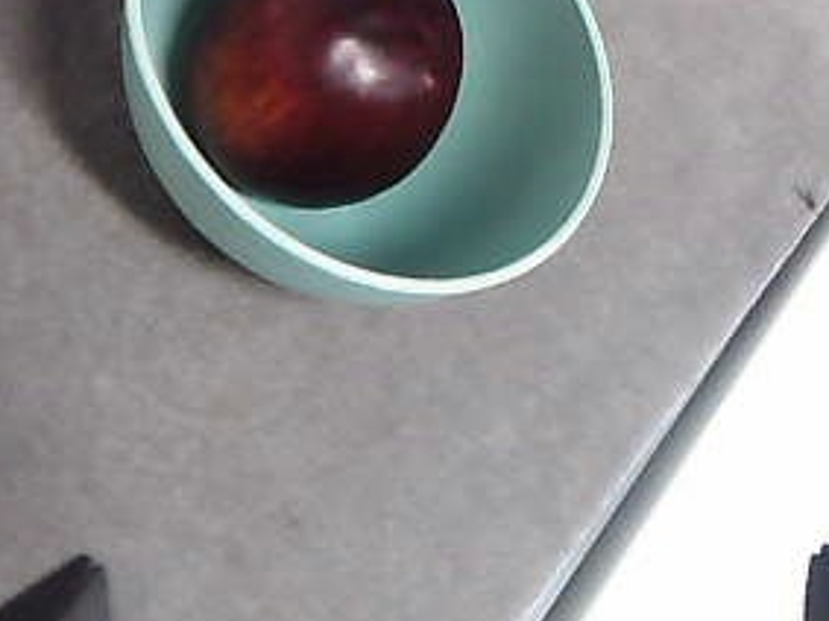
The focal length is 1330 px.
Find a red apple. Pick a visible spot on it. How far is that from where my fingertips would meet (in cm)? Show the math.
Where the fingertips would meet: at (471, 587), depth ≈ 12.3 cm
Red apple: at (326, 68), depth ≈ 29.0 cm
Ahead = object depth - fingertip depth = 29.0 - 12.3 = 16.7 cm
Right of the fingertips ≈ -3.0 cm
Down from the fingertips ≈ -7.3 cm
Total distance = √(ahead² + right² + down²) = √(16.7² + (-3.0)² + (-7.3)²) = 18.5 cm
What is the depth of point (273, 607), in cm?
30.2
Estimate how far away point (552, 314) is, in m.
0.367
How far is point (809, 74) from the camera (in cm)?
45.0
